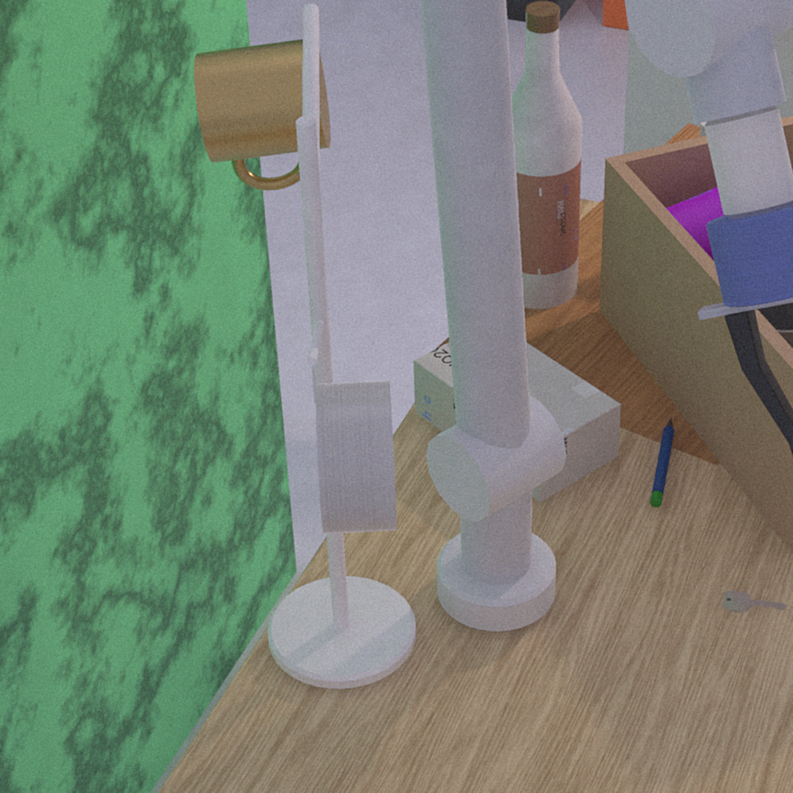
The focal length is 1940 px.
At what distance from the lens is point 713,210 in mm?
1740

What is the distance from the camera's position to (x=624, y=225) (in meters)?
1.77

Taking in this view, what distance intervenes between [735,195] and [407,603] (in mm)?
520

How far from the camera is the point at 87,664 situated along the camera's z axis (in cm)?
206.5

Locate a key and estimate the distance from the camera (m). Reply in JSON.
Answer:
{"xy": [745, 602], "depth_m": 1.552}

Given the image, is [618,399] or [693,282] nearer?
[693,282]

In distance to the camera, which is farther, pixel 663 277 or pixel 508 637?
pixel 663 277

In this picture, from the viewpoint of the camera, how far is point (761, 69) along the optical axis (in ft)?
3.75

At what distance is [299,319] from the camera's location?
304.2cm

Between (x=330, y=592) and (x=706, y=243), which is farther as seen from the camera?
(x=706, y=243)

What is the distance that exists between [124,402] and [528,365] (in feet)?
1.64

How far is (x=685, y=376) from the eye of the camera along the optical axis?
1.72m

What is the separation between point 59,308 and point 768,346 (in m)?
0.69

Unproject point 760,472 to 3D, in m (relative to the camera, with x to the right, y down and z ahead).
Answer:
(0.304, 0.063, 1.618)

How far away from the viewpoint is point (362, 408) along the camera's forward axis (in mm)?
1232

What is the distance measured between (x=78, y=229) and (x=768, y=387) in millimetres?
858

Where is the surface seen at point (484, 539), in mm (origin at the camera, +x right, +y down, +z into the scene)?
(69, 111, 1504)

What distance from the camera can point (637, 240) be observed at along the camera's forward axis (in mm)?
1748
